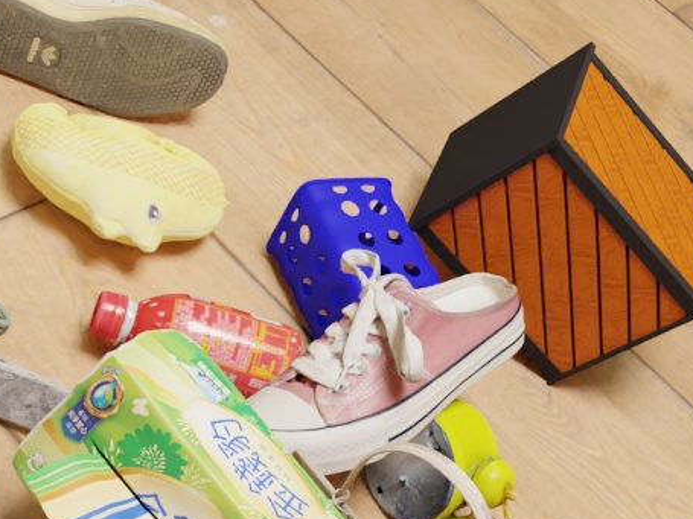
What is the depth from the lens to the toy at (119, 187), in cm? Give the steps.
Opposite edges: (13, 125), (217, 227)
True span across the line of sight ≈ 16.6 cm
Apparent span = √((217 − 13)² + (227 − 125)²) = 228 px
Focal length ≈ 1400 px
Distance = focal length × true span / apparent span = 1400 × 16.6 / 228 = 101.9 cm
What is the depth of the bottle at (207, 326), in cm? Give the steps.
Opposite edges: (96, 301), (290, 365)
True span across the line of sight ≈ 13.7 cm
Apparent span = √((290 − 96)² + (365 − 301)²) = 204 px
Distance = focal length × true span / apparent span = 1400 × 13.7 / 204 = 94.0 cm
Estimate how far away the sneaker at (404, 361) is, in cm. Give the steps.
Opposite edges: (285, 445), (498, 275)
True span across the line of sight ≈ 17.4 cm
Apparent span = √((498 − 285)² + (445 − 275)²) = 273 px
Distance = focal length × true span / apparent span = 1400 × 17.4 / 273 = 89.2 cm
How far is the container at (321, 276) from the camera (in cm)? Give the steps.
Opposite edges: (300, 185), (357, 301)
True span across the line of sight ≈ 9.4 cm
Apparent span = √((357 − 300)² + (301 − 185)²) = 129 px
Distance = focal length × true span / apparent span = 1400 × 9.4 / 129 = 102.0 cm
